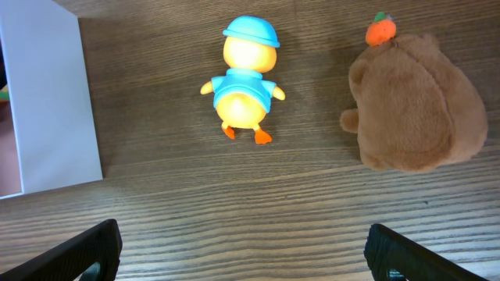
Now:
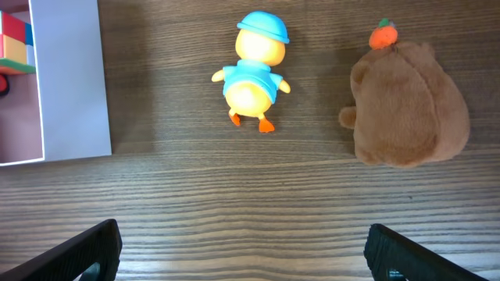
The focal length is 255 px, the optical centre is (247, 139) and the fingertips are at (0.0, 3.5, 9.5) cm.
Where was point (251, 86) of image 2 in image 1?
[242, 96]
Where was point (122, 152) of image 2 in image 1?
[113, 176]
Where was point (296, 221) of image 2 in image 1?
[303, 236]
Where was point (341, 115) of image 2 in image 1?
[342, 119]
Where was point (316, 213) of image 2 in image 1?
[324, 226]
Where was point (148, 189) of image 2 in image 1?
[143, 213]
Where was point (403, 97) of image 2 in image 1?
[409, 96]
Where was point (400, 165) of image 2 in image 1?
[412, 170]
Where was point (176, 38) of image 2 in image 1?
[162, 52]
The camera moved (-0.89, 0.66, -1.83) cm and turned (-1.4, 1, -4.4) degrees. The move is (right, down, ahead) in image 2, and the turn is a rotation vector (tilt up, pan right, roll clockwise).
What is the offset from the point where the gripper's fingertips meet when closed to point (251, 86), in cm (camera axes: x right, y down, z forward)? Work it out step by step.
In image 1: (242, 96)
Lens distortion: small
Corrected for the turn = (242, 96) rotated by (1.4, -1, 4.4) degrees = (241, 89)
Parallax in x = 241 − 251 = -10 px
Pixels from centre = 241 − 247 = -6 px
Depth = (focal length × move right − pixels from centre × move ahead) / parallax = (255 × (-0.89) − (-6) × (-1.83)) / (-10) = (-226.95 − 10.98) / (-10) = -237.93 / (-10) = 23.8 cm
Right of the camera = (x − centre x) × depth / focal length = (251 − 247) × 23.8 / 255 = 0.4 cm
Down from the camera = (y − centre y) × depth / focal length = (86 − 139) × 23.8 / 255 = -4.9 cm
From the fingertips = (right, down, depth) − fingertips = (0.4, -4.9, 23.8) − (0.0, 3.5, 9.5) = (0.4, -8.4, 14.3) cm
Is that point where the fingertips would close? no
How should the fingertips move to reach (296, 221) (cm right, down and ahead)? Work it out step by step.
In image 1: (303, 236)
Lens distortion: small, but the point shifts too little to triangulate reliably
Estimated depth ≈ 27.8 cm
Right of the camera = (x − centre x) × depth / focal length = (296 − 247) × 27.8 / 255 = 5.3 cm
Down from the camera = (y − centre y) × depth / focal length = (221 − 139) × 27.8 / 255 = 8.9 cm
From the fingertips = (right, down, depth) − fingertips = (5.3, 8.9, 27.8) − (0.0, 3.5, 9.5) = (5.3, 5.4, 18.3) cm
Is that point where the fingertips would close? no
